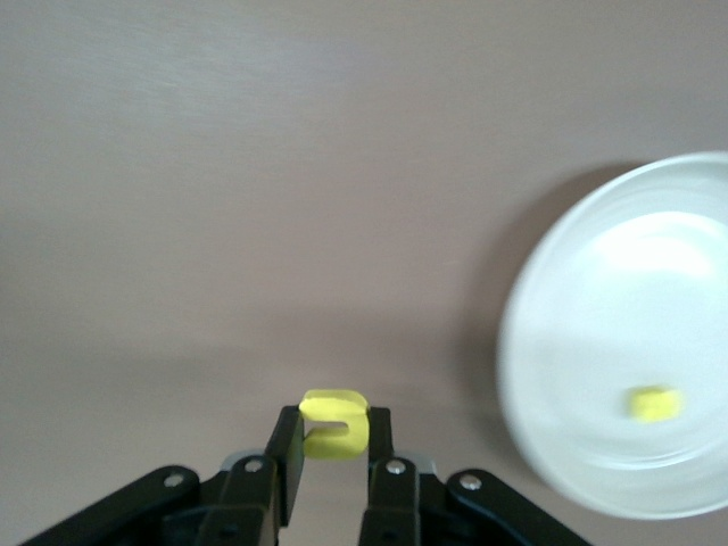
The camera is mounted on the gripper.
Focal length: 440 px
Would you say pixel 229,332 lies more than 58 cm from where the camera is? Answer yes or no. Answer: no
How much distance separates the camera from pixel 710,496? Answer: Around 25.2 cm.
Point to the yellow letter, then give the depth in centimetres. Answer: 334,418, 15.0 cm
